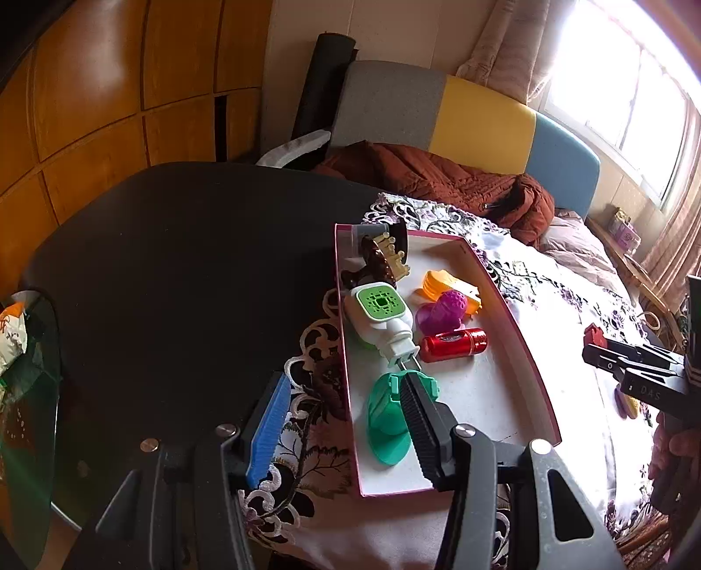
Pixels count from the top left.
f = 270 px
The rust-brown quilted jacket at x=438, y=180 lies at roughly 69.1 cm from the camera.
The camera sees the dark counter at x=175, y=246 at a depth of 31.7 cm.
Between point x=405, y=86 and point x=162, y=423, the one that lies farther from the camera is point x=405, y=86.
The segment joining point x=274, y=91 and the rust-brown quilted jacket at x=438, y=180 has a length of 104.5 cm.
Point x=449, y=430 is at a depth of 7.2 cm.
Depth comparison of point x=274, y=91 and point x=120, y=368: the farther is point x=274, y=91.
